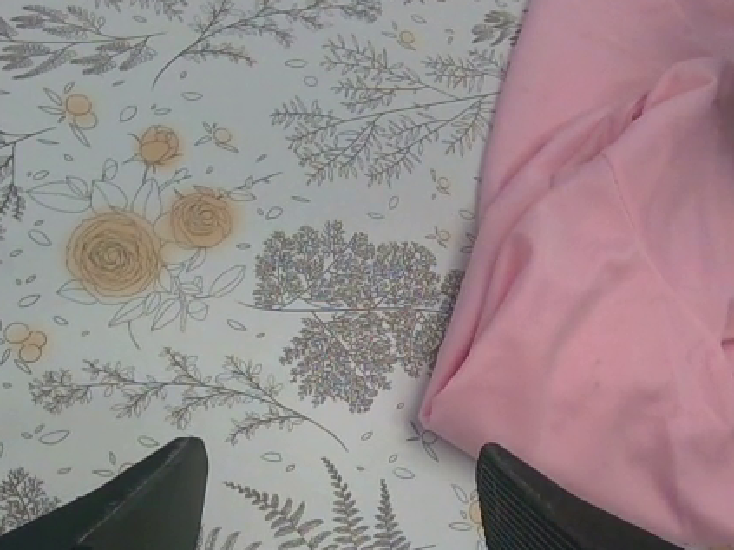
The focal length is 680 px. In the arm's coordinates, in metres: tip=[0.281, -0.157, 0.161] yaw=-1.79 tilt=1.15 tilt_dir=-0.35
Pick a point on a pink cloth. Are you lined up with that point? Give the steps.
Pink cloth: at (681, 321)
Going straight down, the gripper lands at: (240, 501)
Offset right in the picture ≈ 0.188 m
Offset up in the picture ≈ 0.081 m
Picture right, in the arm's axes = (cos(yaw), sin(yaw)) = (cos(-1.79), sin(-1.79)) = (-0.217, -0.976)
Picture up, in the arm's axes = (-sin(yaw), cos(yaw)) = (0.976, -0.217)
Move = offset right × picture right + offset up × picture up = 0.188 × (-0.217, -0.976) + 0.081 × (0.976, -0.217) = (0.038, -0.201) m
New position = tip + move = (0.281, -0.157) + (0.038, -0.201) = (0.319, -0.358) m
Length of the move = √(0.038² + (-0.201)²) = 0.205 m
Lined up (within 0.02 m)? 0.205 ≥ 0.02, so no
